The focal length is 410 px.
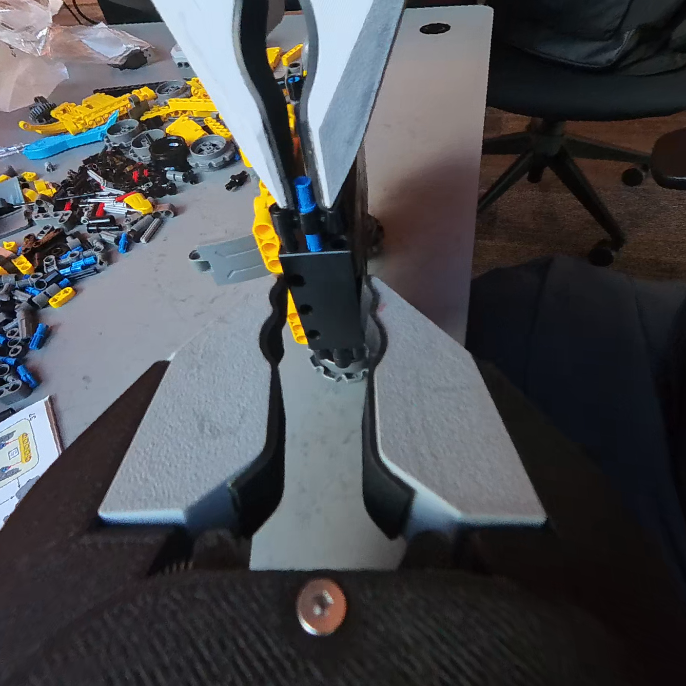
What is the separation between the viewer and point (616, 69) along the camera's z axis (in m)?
0.81

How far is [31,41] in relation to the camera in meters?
0.46

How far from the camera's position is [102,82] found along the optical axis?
0.47 m

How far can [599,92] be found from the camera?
0.81 m

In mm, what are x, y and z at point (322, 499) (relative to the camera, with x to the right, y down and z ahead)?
(-9, 63, 174)

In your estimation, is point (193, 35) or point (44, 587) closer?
point (44, 587)

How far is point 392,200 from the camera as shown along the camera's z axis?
0.28 meters

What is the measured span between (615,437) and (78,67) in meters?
0.70

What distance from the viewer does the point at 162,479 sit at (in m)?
0.07

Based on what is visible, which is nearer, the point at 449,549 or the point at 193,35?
the point at 449,549

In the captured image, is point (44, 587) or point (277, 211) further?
point (277, 211)

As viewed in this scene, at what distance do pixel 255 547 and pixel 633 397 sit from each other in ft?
0.82

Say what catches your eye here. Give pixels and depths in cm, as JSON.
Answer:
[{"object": "shiny metal screw", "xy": [321, 606], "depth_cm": 5.5}]

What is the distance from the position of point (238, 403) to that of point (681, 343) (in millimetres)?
322

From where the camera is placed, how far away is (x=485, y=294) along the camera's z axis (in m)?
0.38

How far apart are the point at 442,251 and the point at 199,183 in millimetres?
200

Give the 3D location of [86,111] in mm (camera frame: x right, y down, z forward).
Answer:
(-262, -237, 395)

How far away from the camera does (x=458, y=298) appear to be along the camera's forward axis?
0.750 ft
